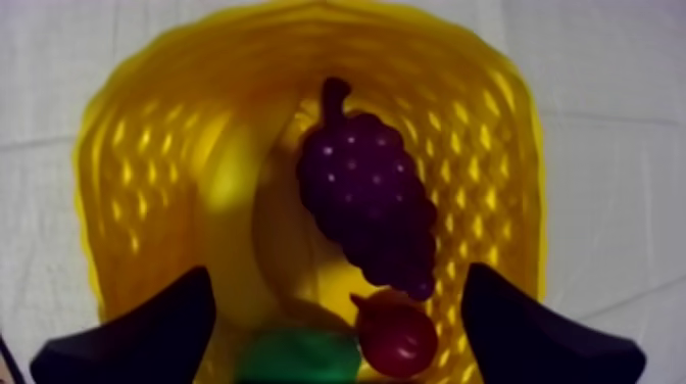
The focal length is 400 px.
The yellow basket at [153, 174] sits 14.8 cm from the camera.
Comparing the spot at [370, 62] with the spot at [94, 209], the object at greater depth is the spot at [370, 62].
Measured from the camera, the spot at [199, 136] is 17.2 cm away.
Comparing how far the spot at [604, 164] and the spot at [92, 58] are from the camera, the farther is the spot at [604, 164].
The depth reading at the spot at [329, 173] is 18.9 cm.
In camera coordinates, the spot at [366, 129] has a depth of 18.9 cm.
